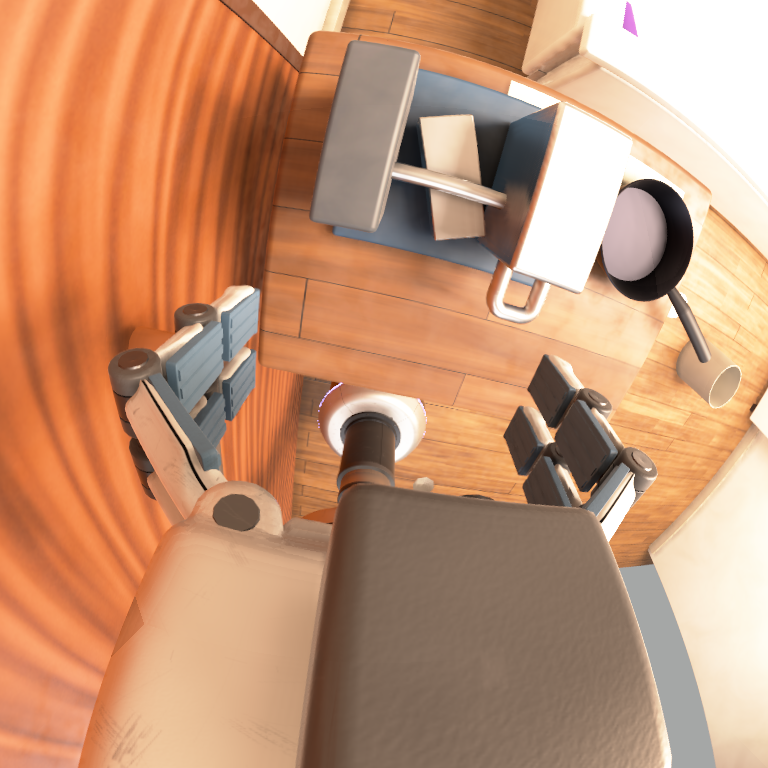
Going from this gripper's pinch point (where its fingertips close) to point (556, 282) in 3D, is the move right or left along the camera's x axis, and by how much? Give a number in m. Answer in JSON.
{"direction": "right", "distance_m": 0.127}

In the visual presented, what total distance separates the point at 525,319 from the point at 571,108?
0.619 feet

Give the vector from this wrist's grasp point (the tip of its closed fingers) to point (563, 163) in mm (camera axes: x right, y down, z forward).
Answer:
(121, -148, 44)

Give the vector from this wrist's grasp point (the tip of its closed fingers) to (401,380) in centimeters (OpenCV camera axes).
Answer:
(1.8, 0.2, 32.1)

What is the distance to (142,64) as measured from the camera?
138 mm

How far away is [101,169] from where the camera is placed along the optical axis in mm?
158

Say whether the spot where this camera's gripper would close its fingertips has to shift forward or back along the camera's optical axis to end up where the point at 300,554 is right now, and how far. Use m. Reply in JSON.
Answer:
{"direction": "back", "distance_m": 0.103}

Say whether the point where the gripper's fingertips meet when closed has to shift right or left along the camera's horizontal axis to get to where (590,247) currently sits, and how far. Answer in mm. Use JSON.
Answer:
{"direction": "right", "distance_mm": 152}

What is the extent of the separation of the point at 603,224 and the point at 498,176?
0.128m

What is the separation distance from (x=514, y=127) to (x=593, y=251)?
15.0 centimetres

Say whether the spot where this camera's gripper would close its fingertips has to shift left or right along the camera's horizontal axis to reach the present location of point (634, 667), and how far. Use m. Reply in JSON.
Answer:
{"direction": "right", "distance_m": 0.018}

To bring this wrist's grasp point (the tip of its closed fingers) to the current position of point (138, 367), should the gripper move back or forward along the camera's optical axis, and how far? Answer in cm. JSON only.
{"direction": "back", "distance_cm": 7.7}

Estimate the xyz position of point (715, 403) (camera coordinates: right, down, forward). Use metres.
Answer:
(1.628, 0.096, 1.204)

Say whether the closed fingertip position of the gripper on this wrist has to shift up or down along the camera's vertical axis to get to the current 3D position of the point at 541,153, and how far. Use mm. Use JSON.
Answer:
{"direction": "up", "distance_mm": 159}

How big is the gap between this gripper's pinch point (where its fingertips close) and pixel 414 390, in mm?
331

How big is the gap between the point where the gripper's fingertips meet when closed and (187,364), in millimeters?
87

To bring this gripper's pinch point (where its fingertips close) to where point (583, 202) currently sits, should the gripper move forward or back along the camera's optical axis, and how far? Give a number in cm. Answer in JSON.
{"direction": "forward", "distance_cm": 5.7}

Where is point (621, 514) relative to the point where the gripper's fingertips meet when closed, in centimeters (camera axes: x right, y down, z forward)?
(5.9, 4.1, -7.4)

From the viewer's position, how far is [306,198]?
34.9 cm

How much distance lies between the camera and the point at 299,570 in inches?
1.71
